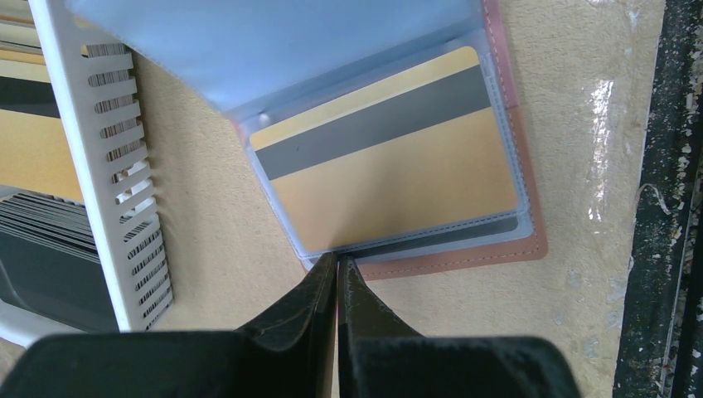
Operator: I want to know how far the point at (x=351, y=84) is from the camera. A rough figure will do. Say it as you would aloud.
Robot: One hundred twenty millimetres
Operator: I want to know how far the point at (x=340, y=90) is from the camera. A rough figure will do. Say it as you would aloud.
Robot: One hundred twenty-two millimetres
Operator: I want to know how far the point at (x=655, y=343) is from the camera. A rough figure will do. Say it as you would aloud.
Robot: One hundred forty-four millimetres
Operator: I want to know how far the point at (x=406, y=62) is from the camera. A rough figure will do. Say it as you would aloud.
Robot: One hundred fourteen millimetres
